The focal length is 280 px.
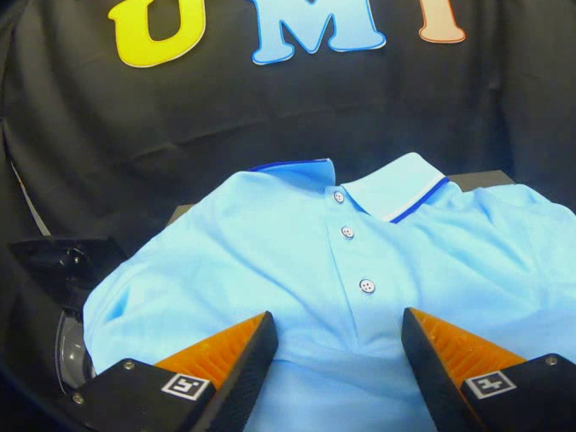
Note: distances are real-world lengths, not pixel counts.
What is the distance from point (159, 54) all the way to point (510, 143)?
1.091m

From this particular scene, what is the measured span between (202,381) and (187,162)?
0.789 meters

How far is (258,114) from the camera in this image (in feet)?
2.363

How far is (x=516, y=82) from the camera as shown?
0.519 metres

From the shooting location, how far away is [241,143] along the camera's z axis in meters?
0.765

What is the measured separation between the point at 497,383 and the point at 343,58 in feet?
2.558

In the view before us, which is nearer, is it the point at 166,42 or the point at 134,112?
the point at 166,42

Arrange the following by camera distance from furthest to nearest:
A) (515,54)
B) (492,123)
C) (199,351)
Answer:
(492,123), (515,54), (199,351)

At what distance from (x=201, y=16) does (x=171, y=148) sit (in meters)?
0.444

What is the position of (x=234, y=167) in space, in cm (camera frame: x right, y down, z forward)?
(-16.2, -15.9, 80.3)

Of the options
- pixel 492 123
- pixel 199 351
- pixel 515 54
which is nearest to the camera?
pixel 199 351

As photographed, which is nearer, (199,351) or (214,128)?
(199,351)

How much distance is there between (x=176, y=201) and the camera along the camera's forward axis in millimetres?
840

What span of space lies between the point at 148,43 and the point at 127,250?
2.462 ft

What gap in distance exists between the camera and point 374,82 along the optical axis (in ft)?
2.122

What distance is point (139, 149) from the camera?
0.729 meters

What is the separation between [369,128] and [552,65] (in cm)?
61.4

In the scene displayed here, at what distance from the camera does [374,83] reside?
64.8 cm

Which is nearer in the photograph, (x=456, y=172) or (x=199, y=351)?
(x=199, y=351)

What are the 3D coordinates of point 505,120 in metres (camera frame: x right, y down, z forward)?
(0.650, -0.338, 0.615)

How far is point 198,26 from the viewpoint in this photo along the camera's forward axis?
22.18 inches

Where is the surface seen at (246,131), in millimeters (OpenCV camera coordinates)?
(-125, -265, 746)

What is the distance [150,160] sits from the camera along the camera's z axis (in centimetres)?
75.4
